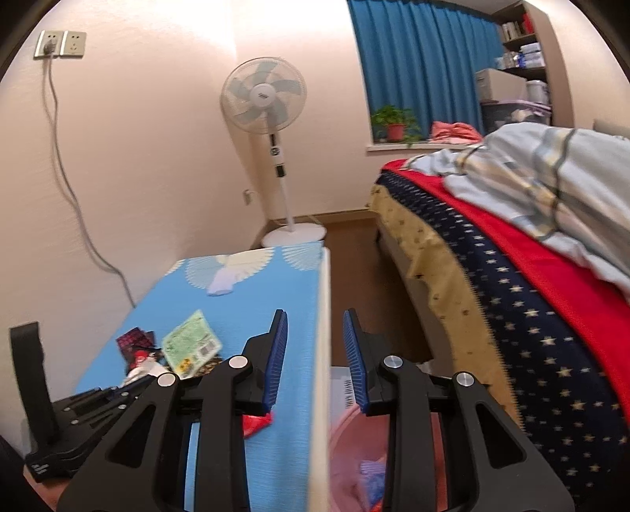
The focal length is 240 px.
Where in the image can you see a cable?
(70, 190)

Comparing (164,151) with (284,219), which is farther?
(284,219)

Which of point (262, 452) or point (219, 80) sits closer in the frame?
point (262, 452)

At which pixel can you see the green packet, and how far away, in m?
(191, 343), 0.324 m

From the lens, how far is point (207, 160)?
35.25 inches

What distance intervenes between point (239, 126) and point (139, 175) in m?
0.769

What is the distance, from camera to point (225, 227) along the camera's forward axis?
104.2 cm

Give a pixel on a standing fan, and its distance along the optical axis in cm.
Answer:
[268, 102], 99.6 cm

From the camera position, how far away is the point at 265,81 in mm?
951

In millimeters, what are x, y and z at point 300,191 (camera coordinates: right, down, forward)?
(-98, -445, 1569)

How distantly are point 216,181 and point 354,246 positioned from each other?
801 mm

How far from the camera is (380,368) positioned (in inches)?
2.99

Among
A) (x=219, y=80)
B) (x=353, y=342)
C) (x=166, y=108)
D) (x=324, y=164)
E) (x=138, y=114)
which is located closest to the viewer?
(x=353, y=342)

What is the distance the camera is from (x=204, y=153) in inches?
34.00

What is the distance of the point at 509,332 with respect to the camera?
198 millimetres

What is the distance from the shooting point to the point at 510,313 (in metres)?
0.202

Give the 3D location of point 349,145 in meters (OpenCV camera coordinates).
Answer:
(0.219, -0.716, 1.413)

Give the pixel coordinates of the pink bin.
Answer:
(347, 453)

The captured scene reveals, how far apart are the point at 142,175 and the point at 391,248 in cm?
89.8

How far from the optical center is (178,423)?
5.5 centimetres

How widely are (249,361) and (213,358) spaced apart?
299mm
